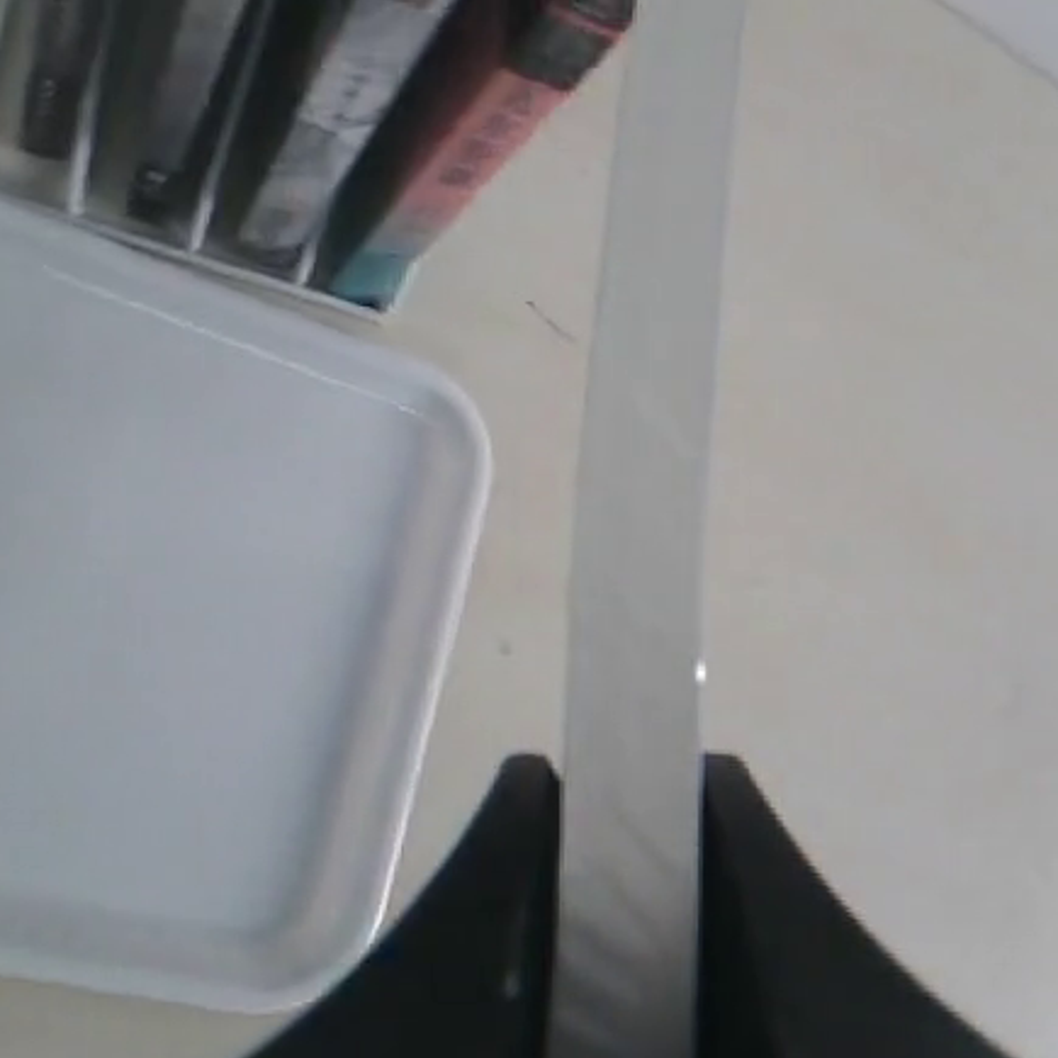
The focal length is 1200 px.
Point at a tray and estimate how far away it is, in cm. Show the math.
Position in the image: (171, 519)
Endpoints: (67, 982), (178, 270)
Apparent size = √((178 - 67)² + (982 - 270)²) = 721 px
Real size ≈ 19.6 cm
Depth = focal length × real size / apparent size = 1200 × 19.6 / 721 = 32.6 cm
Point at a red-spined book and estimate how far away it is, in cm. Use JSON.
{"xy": [511, 57], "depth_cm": 25.4}
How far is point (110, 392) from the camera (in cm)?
34.4
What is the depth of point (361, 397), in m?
0.37
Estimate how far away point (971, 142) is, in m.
0.53
